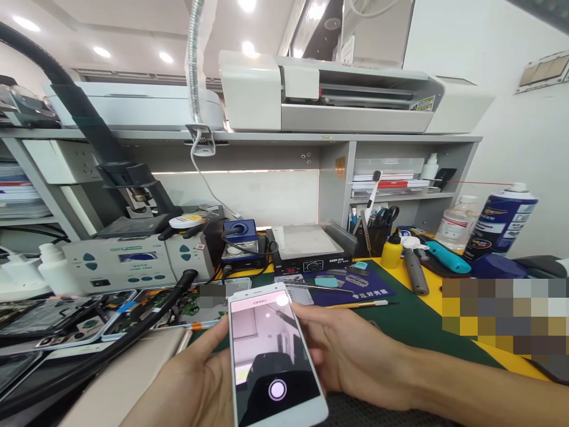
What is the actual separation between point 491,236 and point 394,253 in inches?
7.82

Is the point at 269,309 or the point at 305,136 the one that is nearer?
the point at 269,309

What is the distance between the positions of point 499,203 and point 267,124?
0.469m

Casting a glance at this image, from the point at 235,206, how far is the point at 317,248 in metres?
0.305

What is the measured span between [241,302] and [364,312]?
7.44 inches

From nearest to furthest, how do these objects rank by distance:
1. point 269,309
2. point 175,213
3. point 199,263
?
point 269,309 → point 199,263 → point 175,213

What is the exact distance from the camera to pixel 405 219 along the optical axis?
0.611 m

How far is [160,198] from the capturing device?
14.35 inches

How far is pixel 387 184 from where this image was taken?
16.02 inches

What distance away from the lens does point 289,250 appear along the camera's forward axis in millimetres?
387

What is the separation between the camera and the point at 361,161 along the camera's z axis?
399mm

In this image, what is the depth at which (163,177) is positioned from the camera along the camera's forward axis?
52.3 centimetres

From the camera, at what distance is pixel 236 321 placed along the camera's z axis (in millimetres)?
201

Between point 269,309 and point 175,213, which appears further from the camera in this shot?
point 175,213

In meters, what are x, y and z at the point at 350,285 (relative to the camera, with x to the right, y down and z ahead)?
(0.119, 0.172, 0.331)

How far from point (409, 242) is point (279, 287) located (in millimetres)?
361

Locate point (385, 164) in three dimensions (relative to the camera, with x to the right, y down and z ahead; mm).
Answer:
(225, -146, 404)

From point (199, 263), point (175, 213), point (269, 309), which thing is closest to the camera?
point (269, 309)

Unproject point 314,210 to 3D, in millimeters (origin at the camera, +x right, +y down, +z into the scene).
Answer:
(101, -12, 614)

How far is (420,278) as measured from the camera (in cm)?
31.6

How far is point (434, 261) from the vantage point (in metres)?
0.382

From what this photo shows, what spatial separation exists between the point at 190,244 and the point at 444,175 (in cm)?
63.0

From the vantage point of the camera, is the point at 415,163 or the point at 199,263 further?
the point at 415,163
